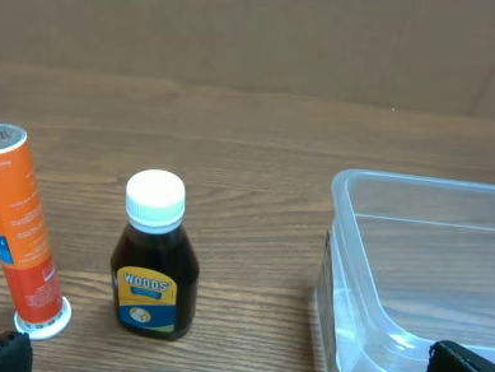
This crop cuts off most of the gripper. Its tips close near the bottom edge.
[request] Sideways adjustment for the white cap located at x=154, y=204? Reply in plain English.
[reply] The lateral offset of the white cap located at x=154, y=204 from the gripper fingertips is 1.4 in left.
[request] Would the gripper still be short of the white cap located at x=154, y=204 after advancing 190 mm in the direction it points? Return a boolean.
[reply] False
